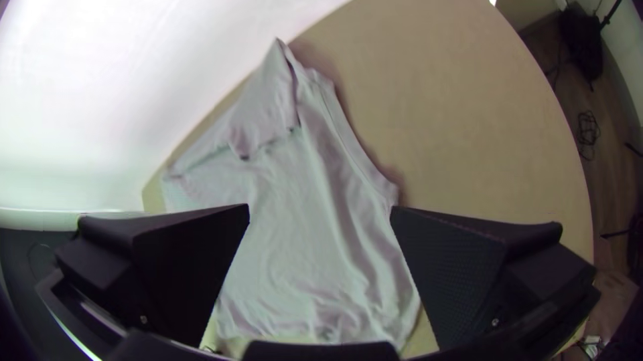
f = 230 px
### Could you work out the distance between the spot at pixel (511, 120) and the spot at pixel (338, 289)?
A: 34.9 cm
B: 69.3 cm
A

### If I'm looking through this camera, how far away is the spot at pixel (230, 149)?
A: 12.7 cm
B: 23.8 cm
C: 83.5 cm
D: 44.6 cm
D

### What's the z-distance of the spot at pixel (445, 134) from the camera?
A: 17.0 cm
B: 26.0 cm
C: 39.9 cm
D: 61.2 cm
B

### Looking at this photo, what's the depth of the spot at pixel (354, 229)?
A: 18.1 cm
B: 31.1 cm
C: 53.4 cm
B

